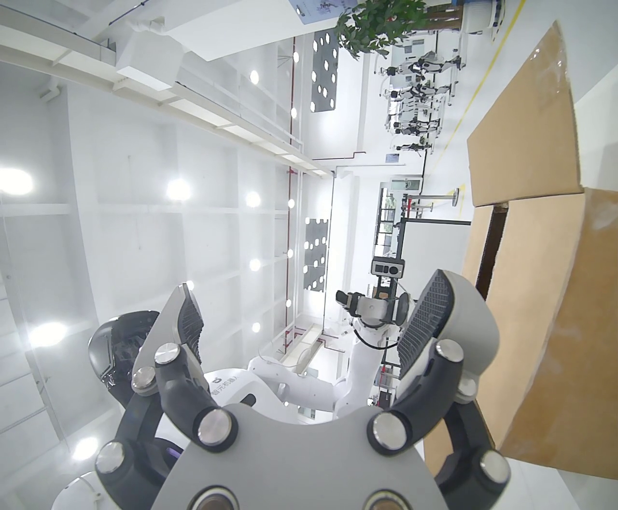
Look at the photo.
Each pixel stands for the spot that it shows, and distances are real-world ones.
* **Euclidean distance the spot at 248,235 to the spot at 507,45:** 5.82 m
* **lens-to-spot at 248,235 distance:** 6.40 m
* **the spot at 110,259 observed depth:** 3.77 m
* **the spot at 507,45 z-depth:** 2.10 m
